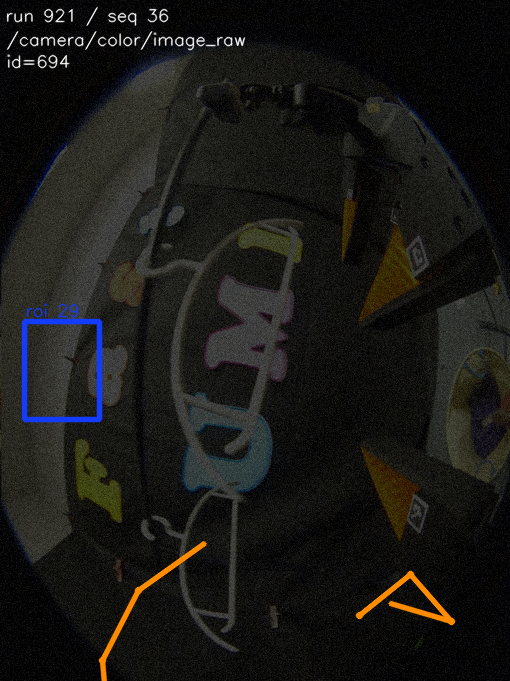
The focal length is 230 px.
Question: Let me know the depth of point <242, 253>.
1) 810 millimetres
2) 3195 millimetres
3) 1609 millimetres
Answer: 1

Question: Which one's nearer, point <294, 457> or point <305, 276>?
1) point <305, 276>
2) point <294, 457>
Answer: 2

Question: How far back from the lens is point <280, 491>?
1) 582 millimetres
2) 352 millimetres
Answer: 1

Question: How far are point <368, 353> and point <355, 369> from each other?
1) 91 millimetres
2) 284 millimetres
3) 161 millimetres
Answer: 1

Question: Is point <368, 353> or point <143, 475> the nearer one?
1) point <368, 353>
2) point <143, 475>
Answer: 2

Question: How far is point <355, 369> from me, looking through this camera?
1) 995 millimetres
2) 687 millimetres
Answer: 2

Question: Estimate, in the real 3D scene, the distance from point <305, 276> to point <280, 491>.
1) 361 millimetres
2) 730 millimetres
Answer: 2

